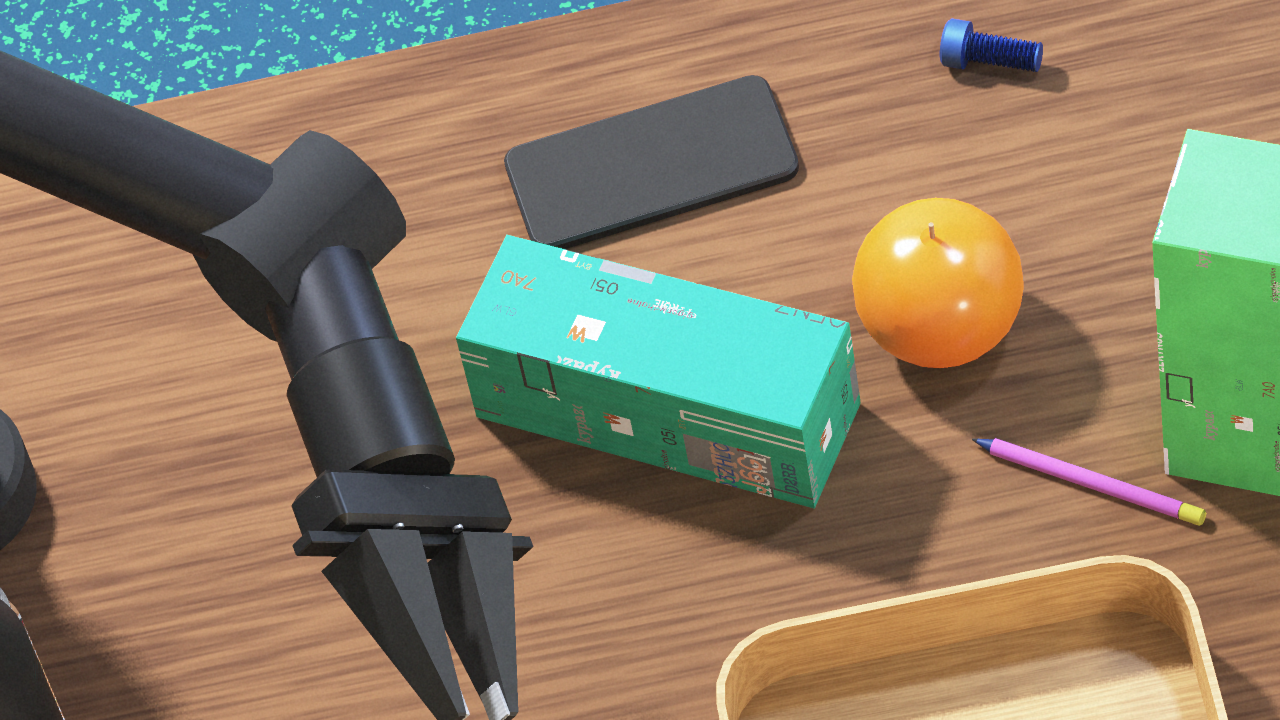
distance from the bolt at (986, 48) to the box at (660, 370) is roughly 0.3 metres
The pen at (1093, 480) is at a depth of 2.3 metres.
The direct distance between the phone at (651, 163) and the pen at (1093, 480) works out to 0.3 metres.
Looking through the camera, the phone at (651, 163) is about 2.5 metres away.
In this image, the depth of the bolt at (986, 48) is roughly 2.5 metres.
